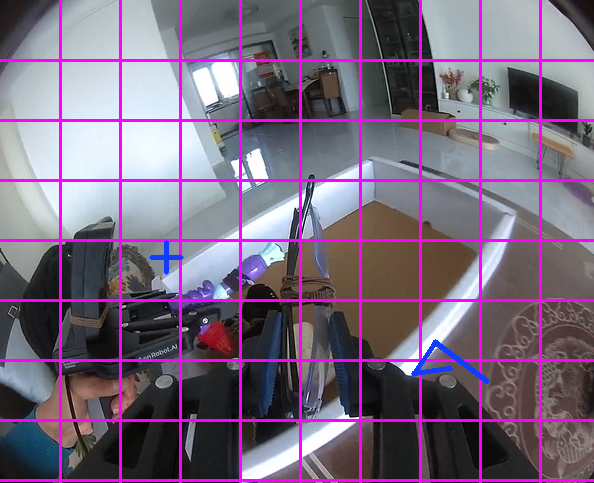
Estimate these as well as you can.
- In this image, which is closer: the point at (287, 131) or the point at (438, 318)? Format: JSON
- {"answer": "point at (438, 318)"}
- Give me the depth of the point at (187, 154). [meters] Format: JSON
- {"answer_m": 1.72}
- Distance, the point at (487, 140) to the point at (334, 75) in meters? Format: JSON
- {"answer_m": 2.70}
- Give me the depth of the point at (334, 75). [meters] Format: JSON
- {"answer_m": 3.33}
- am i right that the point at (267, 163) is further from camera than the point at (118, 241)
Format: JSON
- {"answer": true}
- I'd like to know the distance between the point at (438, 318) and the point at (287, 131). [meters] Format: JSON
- {"answer_m": 3.96}
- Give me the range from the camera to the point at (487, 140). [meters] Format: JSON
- {"answer_m": 1.74}
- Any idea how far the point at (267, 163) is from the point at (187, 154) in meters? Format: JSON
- {"answer_m": 1.11}
